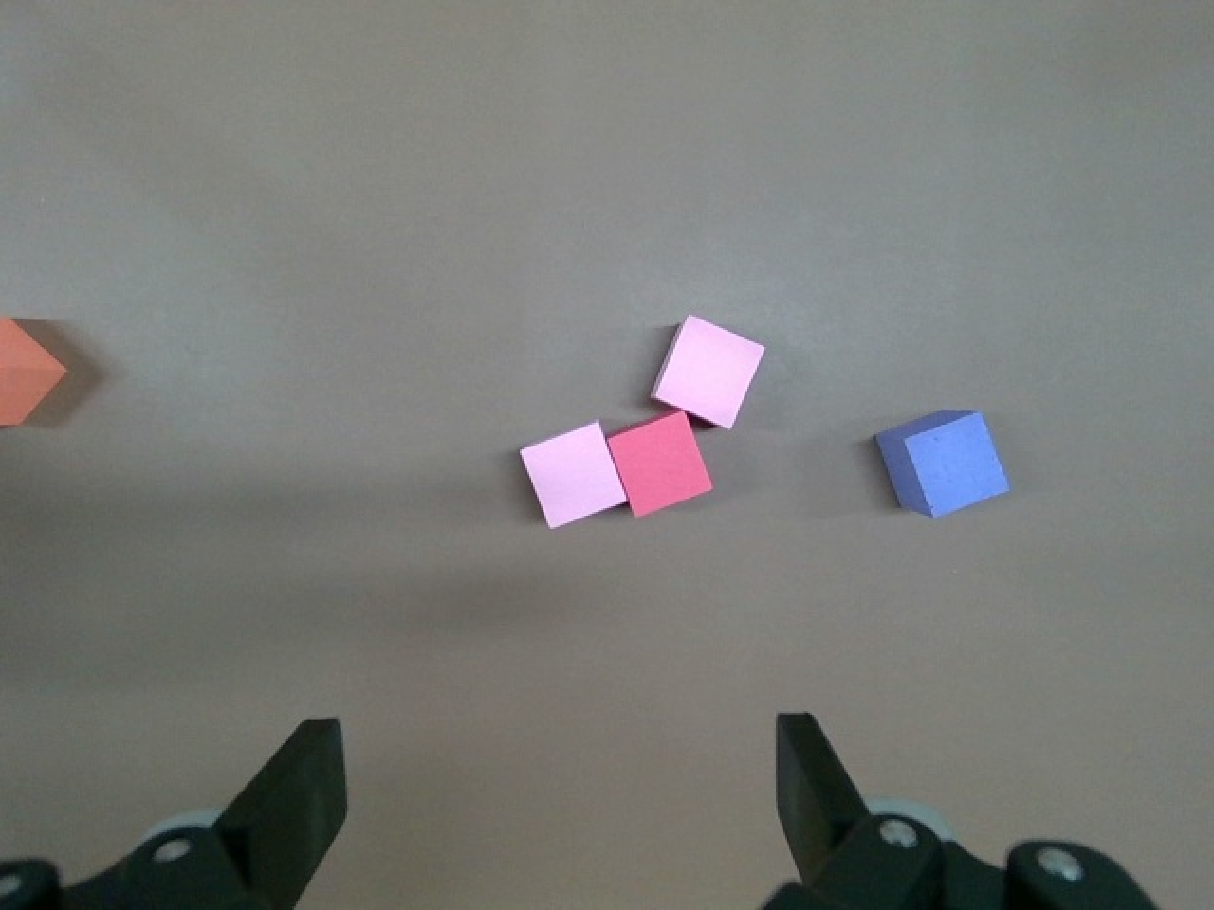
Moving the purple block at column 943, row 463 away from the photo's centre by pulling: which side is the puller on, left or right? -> Right.
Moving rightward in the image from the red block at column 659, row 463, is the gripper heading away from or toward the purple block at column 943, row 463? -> Toward.
